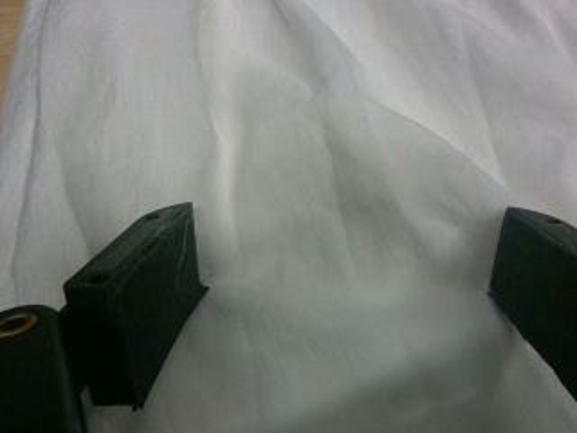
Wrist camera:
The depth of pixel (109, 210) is 11.1 cm.
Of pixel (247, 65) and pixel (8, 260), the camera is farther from pixel (247, 65).
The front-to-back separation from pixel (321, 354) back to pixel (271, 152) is 3.4 cm.
